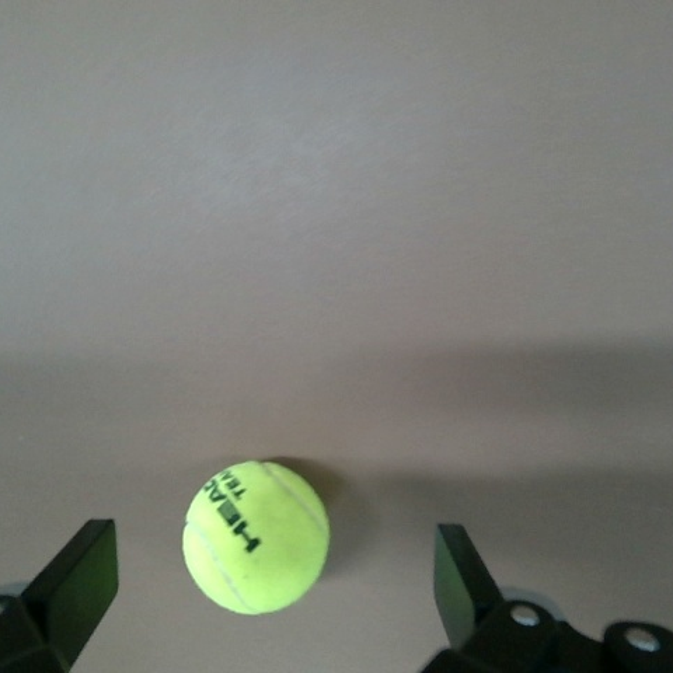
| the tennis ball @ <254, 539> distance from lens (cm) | 23.9 |
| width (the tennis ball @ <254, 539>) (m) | 0.069 |
